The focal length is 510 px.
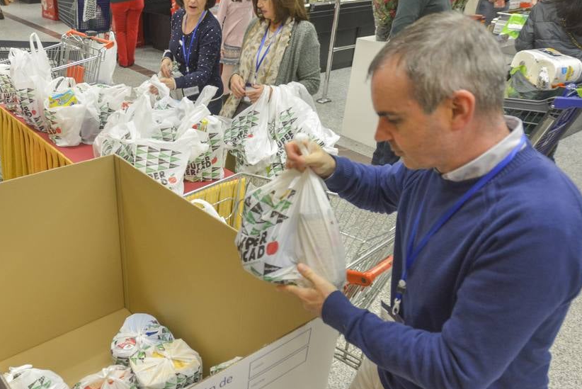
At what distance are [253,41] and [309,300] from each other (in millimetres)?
2317

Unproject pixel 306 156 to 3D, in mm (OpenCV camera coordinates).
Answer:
(36, -93, 1270)

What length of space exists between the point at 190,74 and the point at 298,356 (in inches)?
90.5

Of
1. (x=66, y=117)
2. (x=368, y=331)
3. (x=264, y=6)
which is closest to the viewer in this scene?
(x=368, y=331)

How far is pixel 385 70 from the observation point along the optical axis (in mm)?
933

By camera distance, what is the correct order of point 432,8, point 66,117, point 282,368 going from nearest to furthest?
point 282,368 < point 66,117 < point 432,8

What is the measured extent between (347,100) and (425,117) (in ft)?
13.9

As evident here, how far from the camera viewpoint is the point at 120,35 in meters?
6.73

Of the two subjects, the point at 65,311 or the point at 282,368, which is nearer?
the point at 282,368

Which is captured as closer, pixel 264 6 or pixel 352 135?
pixel 264 6

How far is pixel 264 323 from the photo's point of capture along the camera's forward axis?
1488mm

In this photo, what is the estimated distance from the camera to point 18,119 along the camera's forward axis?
267 centimetres

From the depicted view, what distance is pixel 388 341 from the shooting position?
98 centimetres

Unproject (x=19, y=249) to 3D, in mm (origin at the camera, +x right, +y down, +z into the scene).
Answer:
(-965, 196, 1749)

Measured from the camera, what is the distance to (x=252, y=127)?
2.39 m

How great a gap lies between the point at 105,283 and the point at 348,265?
1070mm

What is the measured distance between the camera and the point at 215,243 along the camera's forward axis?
1553 mm

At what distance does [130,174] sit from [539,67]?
217 cm

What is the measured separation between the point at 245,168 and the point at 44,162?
3.29ft

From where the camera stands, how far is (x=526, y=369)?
1.08 meters

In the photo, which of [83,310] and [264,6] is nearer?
[83,310]

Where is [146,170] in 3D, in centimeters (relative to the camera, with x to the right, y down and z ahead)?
(-56, -9, 197)

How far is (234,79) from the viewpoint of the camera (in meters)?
2.97
